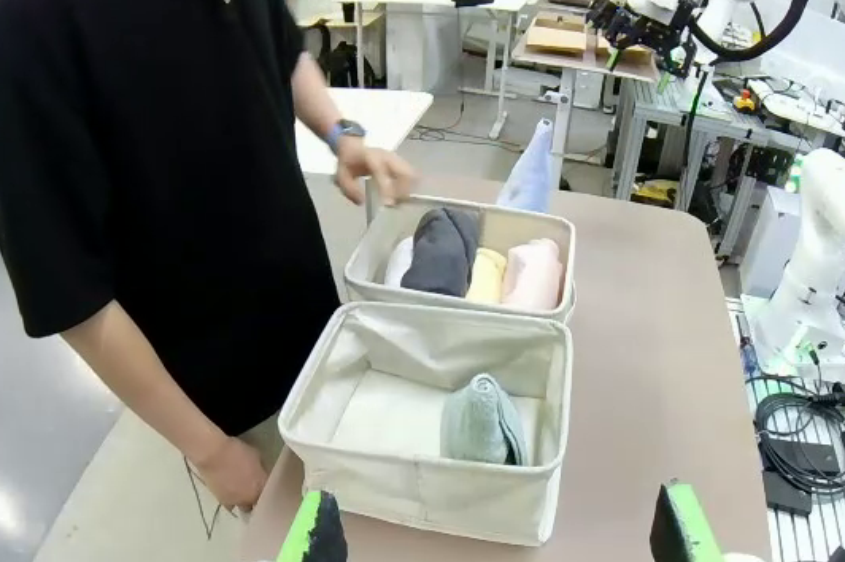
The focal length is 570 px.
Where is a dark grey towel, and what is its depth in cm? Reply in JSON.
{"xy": [445, 237], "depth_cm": 76.4}
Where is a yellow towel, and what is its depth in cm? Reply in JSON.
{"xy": [491, 264], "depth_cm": 83.1}
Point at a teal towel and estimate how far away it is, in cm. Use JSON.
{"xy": [480, 427], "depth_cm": 51.7}
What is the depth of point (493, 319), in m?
0.67
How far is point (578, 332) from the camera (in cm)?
84.7
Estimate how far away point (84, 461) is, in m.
1.57
